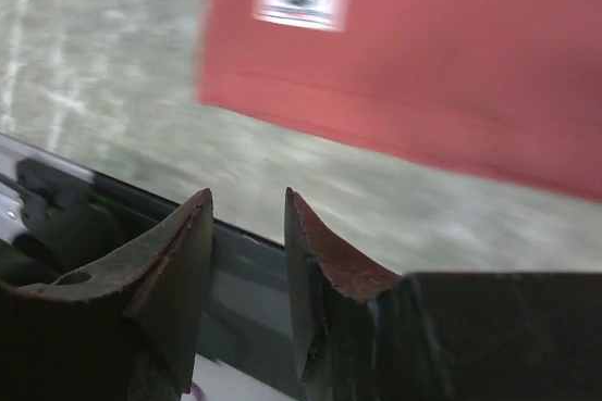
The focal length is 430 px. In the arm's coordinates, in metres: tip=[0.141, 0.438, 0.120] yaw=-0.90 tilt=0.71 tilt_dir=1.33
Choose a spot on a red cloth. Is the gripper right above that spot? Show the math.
Red cloth: pixel (463, 64)
Going straight down, the gripper lands at: (344, 128)
Error right in the image ≈ 0.055 m
Error up in the image ≈ 0.039 m
Image right, in the arm's axes = (cos(yaw), sin(yaw)) = (cos(-0.90), sin(-0.90)) = (0.622, -0.783)
Image up, in the arm's axes = (-sin(yaw), cos(yaw)) = (0.783, 0.622)
Move = error right × image right + error up × image up = 0.055 × (0.622, -0.783) + 0.039 × (0.783, 0.622) = (0.065, -0.019) m
Target = tip + move = (0.141, 0.438) + (0.065, -0.019) = (0.206, 0.419) m
Distance to move = √(0.065² + (-0.019)²) = 0.068 m
Lined up (within 0.02 m)? 0.068 ≥ 0.02, so no
